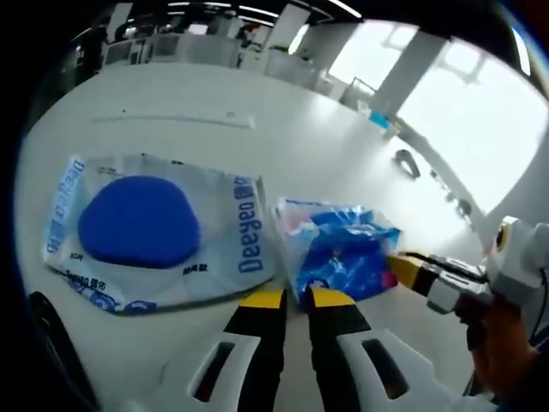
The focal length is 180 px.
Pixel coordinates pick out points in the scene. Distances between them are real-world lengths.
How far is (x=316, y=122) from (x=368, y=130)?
1.273ft

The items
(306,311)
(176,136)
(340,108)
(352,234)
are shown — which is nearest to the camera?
(306,311)

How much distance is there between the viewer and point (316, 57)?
3.50 m

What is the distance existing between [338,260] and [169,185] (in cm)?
15.8

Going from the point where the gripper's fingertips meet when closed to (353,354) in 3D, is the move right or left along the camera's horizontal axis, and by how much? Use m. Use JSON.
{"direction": "right", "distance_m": 0.026}

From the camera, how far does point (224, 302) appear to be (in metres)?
0.10

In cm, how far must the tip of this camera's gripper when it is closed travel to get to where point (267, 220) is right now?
4.9

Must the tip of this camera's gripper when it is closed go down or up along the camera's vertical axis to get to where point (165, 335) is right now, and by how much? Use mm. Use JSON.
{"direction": "down", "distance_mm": 26}

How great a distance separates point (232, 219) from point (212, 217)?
0.02 meters

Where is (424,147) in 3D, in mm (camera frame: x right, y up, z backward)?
(1528, 747, -1606)

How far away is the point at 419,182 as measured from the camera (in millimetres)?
542

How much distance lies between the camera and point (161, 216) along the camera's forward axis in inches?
4.24

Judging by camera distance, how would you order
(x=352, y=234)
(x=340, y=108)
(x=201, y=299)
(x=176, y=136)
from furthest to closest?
(x=340, y=108), (x=176, y=136), (x=352, y=234), (x=201, y=299)

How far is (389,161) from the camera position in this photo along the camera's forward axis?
1.606 ft

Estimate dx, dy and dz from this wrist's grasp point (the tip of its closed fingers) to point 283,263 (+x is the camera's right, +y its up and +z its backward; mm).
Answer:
(-4, 14, -1)

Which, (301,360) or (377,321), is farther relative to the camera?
(377,321)

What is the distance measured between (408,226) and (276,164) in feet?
0.84

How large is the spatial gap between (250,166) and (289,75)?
125.0 centimetres

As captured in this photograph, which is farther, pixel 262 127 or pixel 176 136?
pixel 262 127

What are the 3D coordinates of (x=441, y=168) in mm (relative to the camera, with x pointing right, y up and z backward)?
(1603, 463, -1431)

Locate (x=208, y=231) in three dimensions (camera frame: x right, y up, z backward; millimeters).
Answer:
(-61, -14, -122)

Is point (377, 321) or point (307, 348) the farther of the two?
point (377, 321)

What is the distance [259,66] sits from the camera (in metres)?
2.06

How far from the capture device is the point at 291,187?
0.682 ft

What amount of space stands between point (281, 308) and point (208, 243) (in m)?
0.07

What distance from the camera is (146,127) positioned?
0.556ft

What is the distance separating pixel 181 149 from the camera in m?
0.17
